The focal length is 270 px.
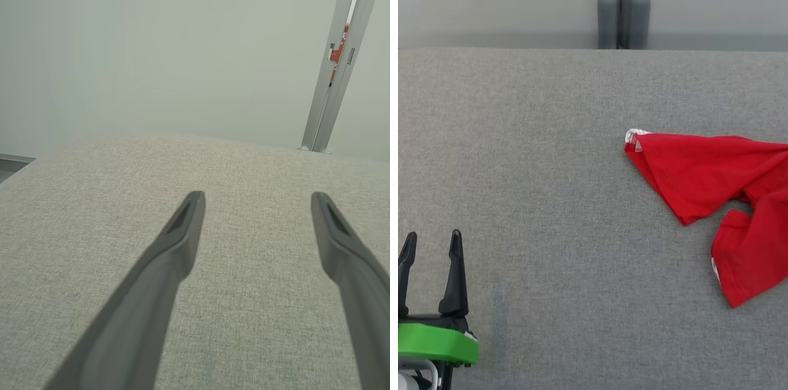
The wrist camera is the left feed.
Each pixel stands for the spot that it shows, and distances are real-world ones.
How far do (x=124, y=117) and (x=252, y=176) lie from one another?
56.7 centimetres

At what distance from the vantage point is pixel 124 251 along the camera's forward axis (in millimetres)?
239

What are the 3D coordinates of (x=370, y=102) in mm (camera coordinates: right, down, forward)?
(440, -235, 586)

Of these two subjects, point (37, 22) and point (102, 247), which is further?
point (37, 22)

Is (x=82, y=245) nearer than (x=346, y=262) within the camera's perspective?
No

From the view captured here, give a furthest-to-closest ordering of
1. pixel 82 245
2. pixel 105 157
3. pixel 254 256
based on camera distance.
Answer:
pixel 105 157 → pixel 82 245 → pixel 254 256

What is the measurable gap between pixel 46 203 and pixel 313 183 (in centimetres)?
29.5

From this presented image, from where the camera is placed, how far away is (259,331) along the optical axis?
0.18 m

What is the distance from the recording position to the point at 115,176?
334 mm

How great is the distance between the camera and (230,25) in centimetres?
58.2

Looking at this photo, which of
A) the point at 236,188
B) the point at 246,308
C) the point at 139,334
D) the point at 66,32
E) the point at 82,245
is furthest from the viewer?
the point at 66,32

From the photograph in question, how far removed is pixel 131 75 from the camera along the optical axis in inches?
27.98

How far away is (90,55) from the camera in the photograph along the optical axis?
70.8 cm

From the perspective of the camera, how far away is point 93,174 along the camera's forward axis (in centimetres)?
33.9

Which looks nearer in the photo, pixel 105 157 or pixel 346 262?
pixel 346 262

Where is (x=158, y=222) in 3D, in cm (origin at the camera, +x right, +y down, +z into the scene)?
(-3.3, 2.6, 26.3)

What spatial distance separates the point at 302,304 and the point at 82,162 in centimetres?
31.0

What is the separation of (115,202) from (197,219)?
21.3 cm

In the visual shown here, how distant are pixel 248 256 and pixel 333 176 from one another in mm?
193

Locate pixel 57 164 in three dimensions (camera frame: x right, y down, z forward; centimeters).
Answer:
(-17.1, -4.0, 37.3)

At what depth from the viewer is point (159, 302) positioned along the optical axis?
71mm

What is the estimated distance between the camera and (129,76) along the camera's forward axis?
712 mm

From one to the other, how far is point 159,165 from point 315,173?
0.678 ft
